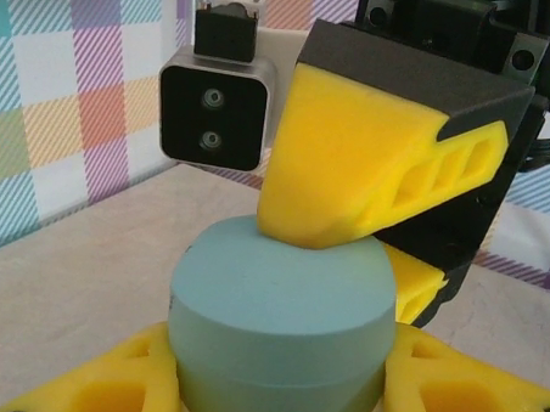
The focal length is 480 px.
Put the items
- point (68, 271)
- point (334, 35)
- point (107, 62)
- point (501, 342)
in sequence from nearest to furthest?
1. point (334, 35)
2. point (501, 342)
3. point (68, 271)
4. point (107, 62)

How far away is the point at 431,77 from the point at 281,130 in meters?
0.035

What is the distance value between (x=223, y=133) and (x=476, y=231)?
9.6 cm

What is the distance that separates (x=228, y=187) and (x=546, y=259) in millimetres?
509

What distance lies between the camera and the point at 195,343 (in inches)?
2.81

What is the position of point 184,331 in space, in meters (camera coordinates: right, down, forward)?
(-0.014, 0.019, 0.073)

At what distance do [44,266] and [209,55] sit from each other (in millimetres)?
501

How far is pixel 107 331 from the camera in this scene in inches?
19.86

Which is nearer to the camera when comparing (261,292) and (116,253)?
(261,292)

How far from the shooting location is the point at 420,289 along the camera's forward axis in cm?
13.6

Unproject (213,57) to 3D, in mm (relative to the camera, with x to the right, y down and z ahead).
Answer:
(-23, -56, 179)

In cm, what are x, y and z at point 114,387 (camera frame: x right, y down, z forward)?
(-2.3, 2.6, 7.0)

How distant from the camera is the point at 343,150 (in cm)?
9.2

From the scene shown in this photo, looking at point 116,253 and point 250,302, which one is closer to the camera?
point 250,302

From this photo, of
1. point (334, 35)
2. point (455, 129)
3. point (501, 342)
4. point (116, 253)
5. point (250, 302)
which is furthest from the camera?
point (116, 253)

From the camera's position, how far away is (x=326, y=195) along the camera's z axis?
90 mm

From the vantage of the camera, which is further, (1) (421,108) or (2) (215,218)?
(2) (215,218)

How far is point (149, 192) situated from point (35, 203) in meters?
0.173

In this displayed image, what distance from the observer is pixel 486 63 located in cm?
14.1

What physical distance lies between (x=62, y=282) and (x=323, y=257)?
21.66 inches

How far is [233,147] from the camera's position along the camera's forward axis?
185mm

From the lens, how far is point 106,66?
2.296 ft

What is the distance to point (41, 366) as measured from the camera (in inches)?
18.01
